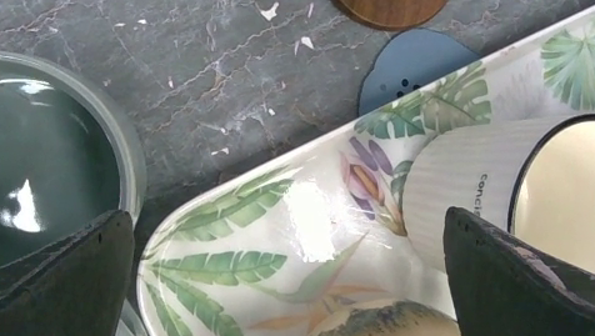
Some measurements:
Compute the depth of the surface at <529, 104> in camera coordinates. Reply in plain English. Answer: The image puts the surface at <529, 104> at a depth of 0.329m.
Compute the depth of the surface at <415, 144> in camera coordinates. Reply in plain English. Answer: The image puts the surface at <415, 144> at a depth of 0.307m.
Compute the depth of the surface at <410, 23> in camera coordinates. Reply in plain English. Answer: The image puts the surface at <410, 23> at a depth of 0.299m.
Compute the depth of the surface at <90, 16> in camera coordinates. Reply in plain English. Answer: The image puts the surface at <90, 16> at a depth of 0.253m.
Compute the depth of the surface at <158, 151> in camera coordinates. Reply in plain English. Answer: The image puts the surface at <158, 151> at a depth of 0.266m.
